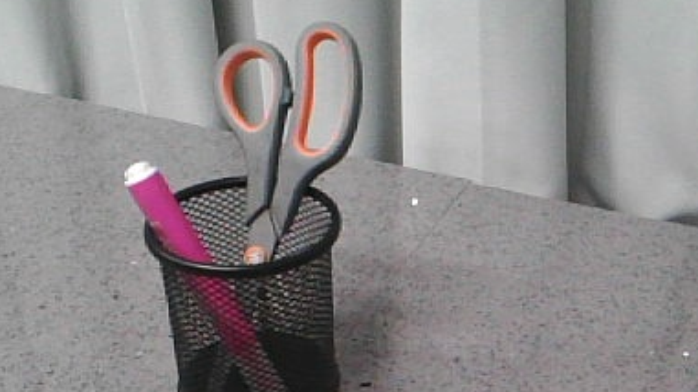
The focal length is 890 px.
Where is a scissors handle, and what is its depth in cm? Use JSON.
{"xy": [259, 136], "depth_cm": 42.8}
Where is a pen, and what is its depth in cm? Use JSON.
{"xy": [149, 185], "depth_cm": 39.1}
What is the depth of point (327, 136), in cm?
43.3
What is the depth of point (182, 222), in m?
0.40
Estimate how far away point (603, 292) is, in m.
0.55
